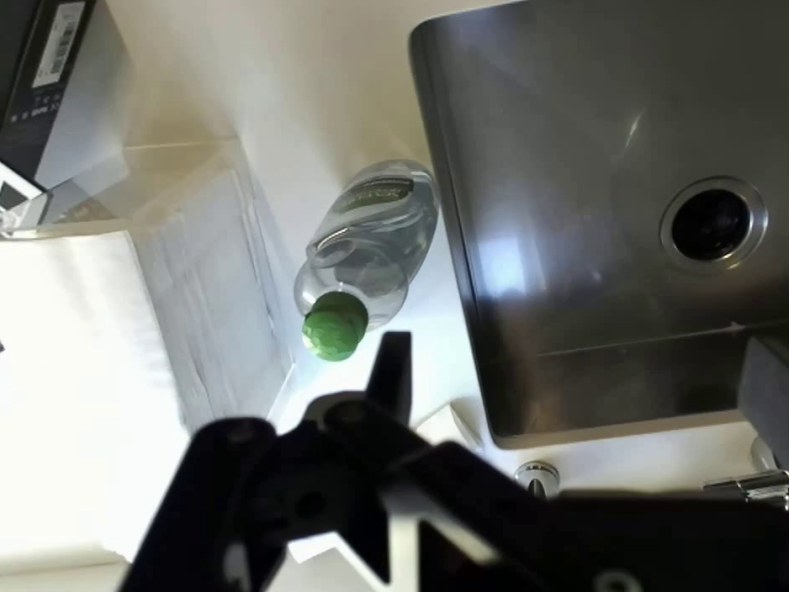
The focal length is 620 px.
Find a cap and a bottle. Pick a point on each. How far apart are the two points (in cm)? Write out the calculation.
Cap: at (334, 324), depth ≈ 30.5 cm
Bottle: at (368, 248), depth ≈ 34.9 cm
Difference across the image ≈ 4.2 cm
Depth difference = 34.9 − 30.5 = 4.4 cm
Distance = √(difference across the image² + depth difference²) = √(4.2² + 4.4²) = 6.1 cm
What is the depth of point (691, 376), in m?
0.712
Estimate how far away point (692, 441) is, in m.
0.631
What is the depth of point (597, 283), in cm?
73.4
